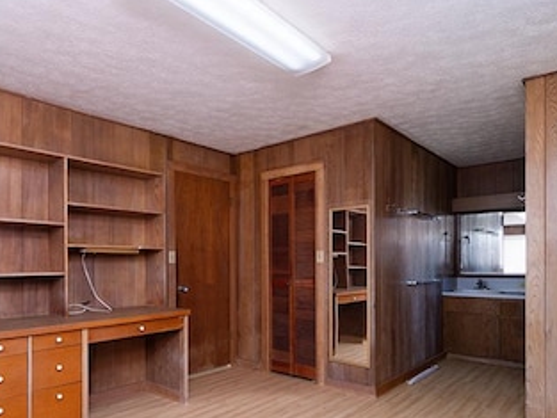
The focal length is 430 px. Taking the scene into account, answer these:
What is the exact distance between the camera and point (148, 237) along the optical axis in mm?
3981

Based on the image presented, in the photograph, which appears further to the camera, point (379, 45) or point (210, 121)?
point (210, 121)

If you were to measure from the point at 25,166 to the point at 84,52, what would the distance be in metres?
1.13

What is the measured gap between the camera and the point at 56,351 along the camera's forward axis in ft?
8.40

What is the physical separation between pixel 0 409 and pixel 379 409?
9.04ft

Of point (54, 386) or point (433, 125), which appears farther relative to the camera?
point (433, 125)

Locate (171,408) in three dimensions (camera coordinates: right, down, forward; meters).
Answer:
(-0.89, 1.66, 3.29)

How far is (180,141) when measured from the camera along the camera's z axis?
4442mm

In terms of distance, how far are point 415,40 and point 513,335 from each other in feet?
13.1

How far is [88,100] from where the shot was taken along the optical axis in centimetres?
333

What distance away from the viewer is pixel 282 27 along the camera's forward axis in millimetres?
2366

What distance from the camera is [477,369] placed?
4.88m

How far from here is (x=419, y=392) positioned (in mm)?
3937

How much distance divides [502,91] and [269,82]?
1.76m

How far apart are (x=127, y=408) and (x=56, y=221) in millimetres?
1618

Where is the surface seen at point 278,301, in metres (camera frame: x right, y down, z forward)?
(-0.02, 1.02, 4.52)

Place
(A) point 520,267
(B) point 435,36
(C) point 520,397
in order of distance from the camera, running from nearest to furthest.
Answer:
(B) point 435,36 → (C) point 520,397 → (A) point 520,267

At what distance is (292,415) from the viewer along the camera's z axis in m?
3.20

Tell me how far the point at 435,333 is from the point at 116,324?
3833 millimetres

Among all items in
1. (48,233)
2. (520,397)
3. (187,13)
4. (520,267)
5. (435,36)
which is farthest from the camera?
(520,267)

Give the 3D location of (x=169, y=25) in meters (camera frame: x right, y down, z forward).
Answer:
(-0.59, -0.95, 2.37)

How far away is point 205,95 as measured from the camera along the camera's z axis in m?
3.33

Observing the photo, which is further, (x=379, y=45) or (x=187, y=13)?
(x=379, y=45)
